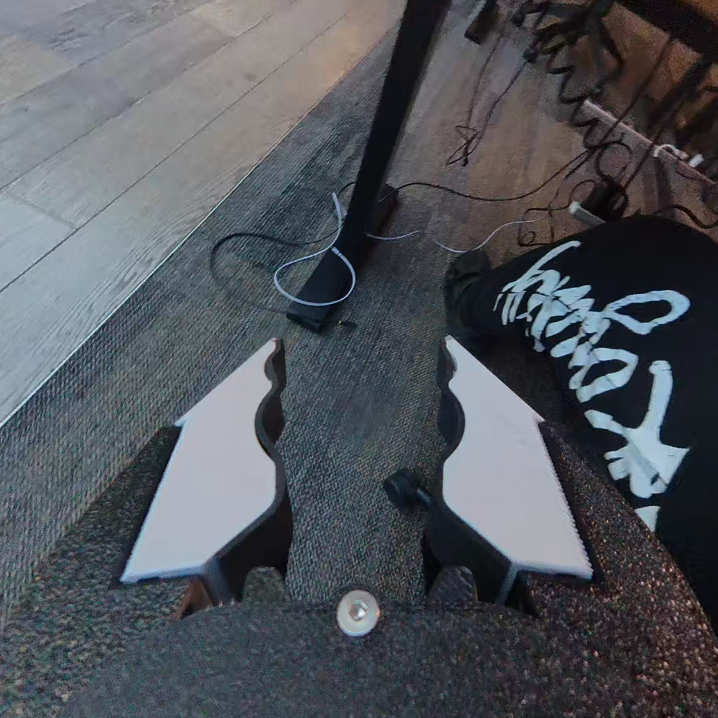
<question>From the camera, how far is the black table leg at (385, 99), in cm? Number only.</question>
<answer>64</answer>
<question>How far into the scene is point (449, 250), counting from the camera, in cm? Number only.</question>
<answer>108</answer>
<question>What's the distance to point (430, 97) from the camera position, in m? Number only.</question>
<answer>1.47</answer>
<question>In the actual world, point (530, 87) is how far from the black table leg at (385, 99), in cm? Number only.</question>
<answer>162</answer>
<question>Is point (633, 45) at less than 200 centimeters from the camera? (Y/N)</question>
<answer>N</answer>
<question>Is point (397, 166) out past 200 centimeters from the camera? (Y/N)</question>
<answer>N</answer>
